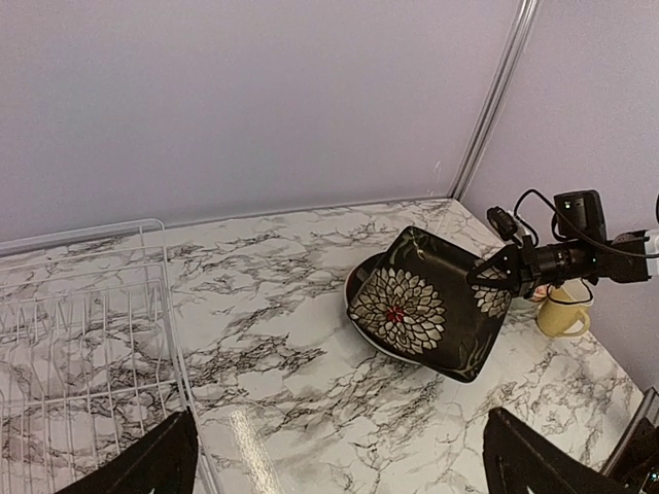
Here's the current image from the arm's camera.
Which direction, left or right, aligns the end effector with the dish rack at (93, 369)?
Left
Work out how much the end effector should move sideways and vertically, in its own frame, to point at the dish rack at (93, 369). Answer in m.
Left 0.307 meters, down 0.190 meters
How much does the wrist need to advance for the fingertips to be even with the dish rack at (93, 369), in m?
0.191 meters
